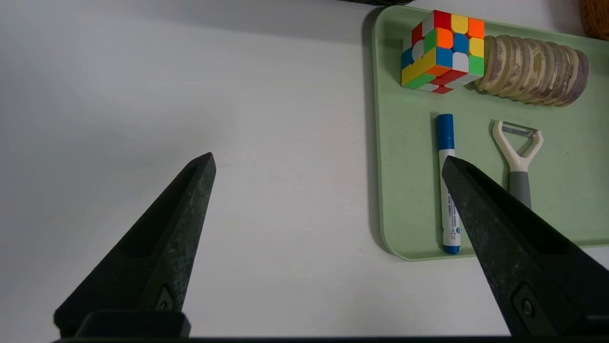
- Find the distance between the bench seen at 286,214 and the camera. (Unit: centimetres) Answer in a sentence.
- From the lens, the bench seen at 286,214 is about 28.3 cm away.
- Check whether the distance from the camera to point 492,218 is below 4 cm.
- No
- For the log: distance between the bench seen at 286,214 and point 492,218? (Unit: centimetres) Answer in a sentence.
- In the real scene, the bench seen at 286,214 and point 492,218 are separated by 20.8 cm, point to point.
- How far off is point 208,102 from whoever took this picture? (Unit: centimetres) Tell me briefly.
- The range from the camera to point 208,102 is 27.6 cm.
